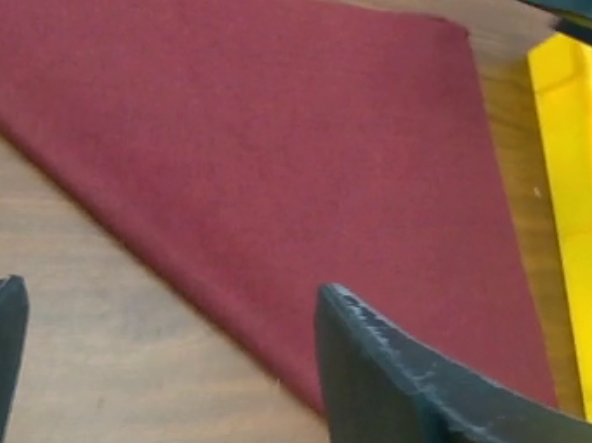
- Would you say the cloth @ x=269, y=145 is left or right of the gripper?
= right
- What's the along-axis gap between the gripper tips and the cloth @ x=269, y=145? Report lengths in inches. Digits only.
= 9.3
